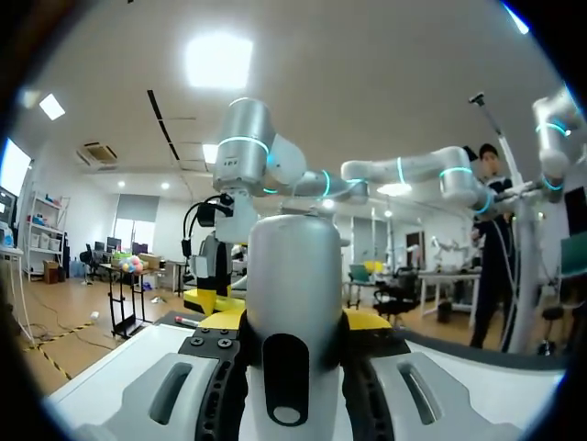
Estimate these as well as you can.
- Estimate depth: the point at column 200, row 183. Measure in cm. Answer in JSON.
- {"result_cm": 383.7}
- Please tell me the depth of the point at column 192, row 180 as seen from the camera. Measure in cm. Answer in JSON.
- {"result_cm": 368.1}
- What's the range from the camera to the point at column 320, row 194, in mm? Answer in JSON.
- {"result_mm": 587}
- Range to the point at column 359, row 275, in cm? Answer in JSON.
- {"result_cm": 234.0}
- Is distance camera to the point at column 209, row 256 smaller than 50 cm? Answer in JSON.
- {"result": true}
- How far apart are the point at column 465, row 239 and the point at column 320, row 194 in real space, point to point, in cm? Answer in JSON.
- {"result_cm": 426.2}
